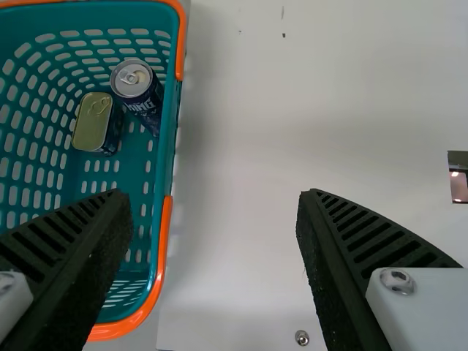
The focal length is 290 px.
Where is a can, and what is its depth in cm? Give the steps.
Pixel: (133, 79)
Opposite edges: (128, 108), (160, 83)
Apparent size = sqrt((160 - 128)**2 + (108 - 83)**2) = 41 px
Real size ~ 5.3 cm
Distance = focal length * real size / apparent size = 290 * 5.3 / 41 = 37.5 cm
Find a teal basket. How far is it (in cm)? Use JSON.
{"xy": [167, 146], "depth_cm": 27.9}
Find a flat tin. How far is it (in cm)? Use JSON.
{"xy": [92, 123], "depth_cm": 45.7}
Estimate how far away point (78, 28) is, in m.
0.388
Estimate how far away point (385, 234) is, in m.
0.086
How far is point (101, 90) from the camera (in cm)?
50.2
